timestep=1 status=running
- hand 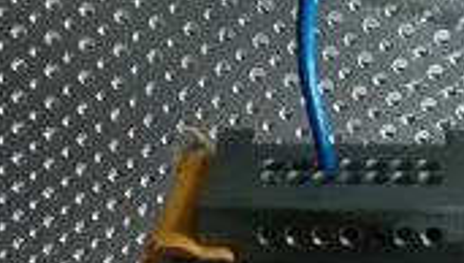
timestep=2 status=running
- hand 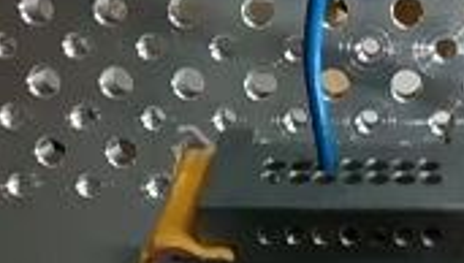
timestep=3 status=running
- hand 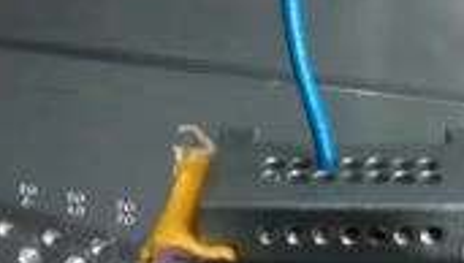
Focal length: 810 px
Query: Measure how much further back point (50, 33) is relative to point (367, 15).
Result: About 5.1 centimeters.
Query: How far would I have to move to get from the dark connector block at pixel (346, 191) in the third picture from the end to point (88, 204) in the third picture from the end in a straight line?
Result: About 42.7 centimeters.
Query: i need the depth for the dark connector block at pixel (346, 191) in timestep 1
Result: About 11.7 centimeters.
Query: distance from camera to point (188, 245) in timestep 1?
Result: About 11.8 centimeters.
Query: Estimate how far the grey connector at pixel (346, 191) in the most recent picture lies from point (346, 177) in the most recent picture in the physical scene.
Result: About 0.4 centimeters.
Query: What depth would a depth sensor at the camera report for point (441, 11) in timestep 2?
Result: About 21.0 centimeters.
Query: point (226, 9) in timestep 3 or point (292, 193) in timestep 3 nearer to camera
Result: Point (292, 193) in timestep 3.
